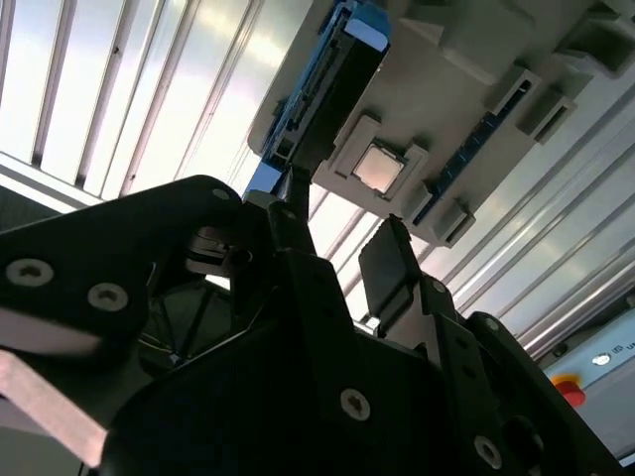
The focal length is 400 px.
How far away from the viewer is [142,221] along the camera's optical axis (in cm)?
8.5

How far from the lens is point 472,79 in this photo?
0.297 meters

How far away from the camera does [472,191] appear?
34.6 cm

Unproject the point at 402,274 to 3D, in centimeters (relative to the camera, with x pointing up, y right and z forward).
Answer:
(-1.2, 2.7, 12.5)

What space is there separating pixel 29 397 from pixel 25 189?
391mm

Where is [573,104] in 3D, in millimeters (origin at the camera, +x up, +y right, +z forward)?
(96, 188, 283)

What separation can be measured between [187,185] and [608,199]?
1.277 ft

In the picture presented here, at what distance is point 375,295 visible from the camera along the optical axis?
13.5 centimetres

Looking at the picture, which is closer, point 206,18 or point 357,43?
point 357,43

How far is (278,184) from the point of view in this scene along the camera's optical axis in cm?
18.4

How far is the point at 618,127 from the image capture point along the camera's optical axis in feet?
1.043

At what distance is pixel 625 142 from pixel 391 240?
1.005ft

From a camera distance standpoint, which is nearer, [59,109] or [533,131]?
[533,131]

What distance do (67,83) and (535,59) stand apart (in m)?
0.368

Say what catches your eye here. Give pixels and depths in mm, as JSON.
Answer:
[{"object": "disk", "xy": [332, 83], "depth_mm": 163}]

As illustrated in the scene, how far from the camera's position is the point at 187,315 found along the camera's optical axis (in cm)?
142.6

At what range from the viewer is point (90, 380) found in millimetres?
62

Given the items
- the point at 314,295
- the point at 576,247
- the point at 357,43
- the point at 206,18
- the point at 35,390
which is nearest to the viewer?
the point at 35,390
